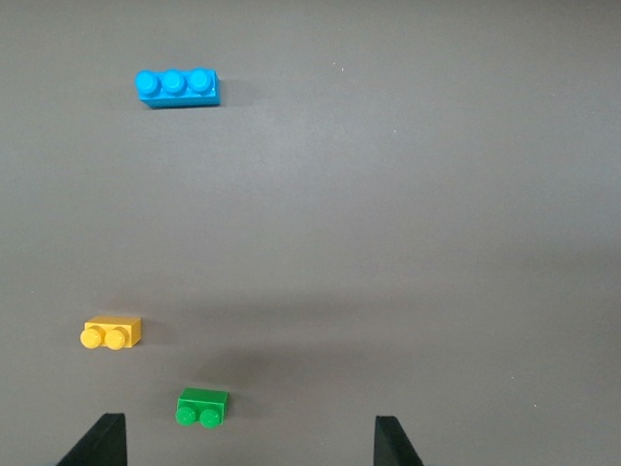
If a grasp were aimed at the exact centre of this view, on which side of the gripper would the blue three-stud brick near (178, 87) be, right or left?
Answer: Left
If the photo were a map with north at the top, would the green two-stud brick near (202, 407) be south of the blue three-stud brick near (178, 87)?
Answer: Yes
